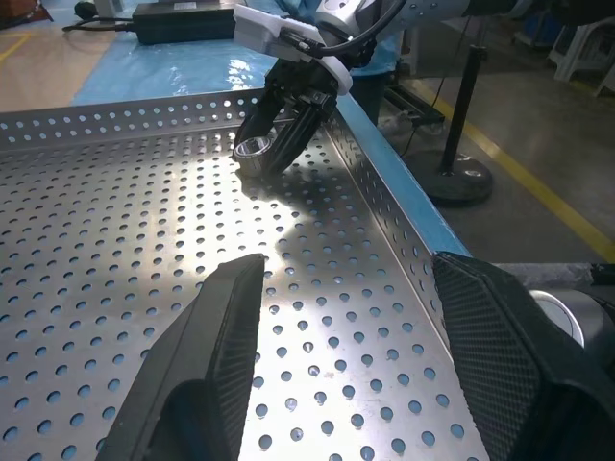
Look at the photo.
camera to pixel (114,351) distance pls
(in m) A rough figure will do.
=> 0.21 meters.
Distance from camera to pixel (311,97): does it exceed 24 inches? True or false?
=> False.
